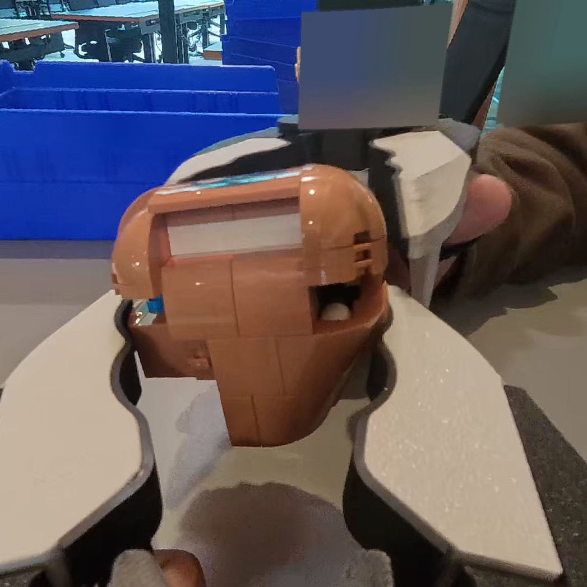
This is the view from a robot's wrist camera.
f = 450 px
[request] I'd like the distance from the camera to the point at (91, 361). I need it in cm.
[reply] approximately 9.2 centimetres
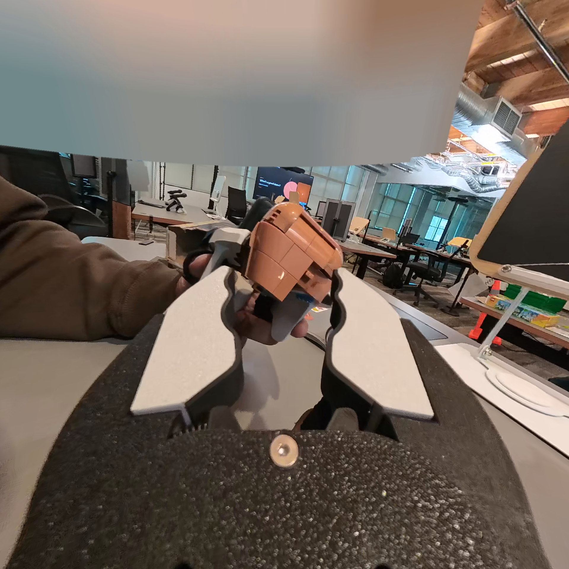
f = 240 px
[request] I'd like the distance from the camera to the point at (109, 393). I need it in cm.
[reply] approximately 6.4 centimetres
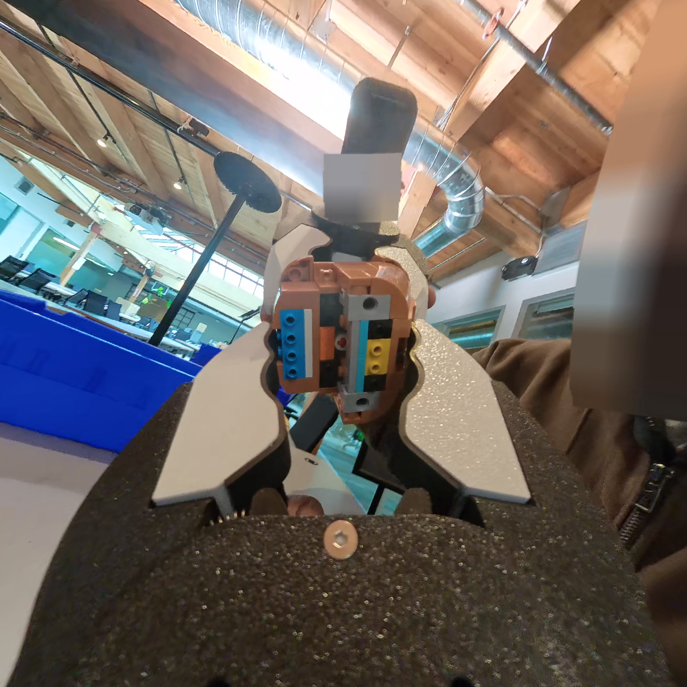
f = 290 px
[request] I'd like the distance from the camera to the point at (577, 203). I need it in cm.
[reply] approximately 229.5 centimetres
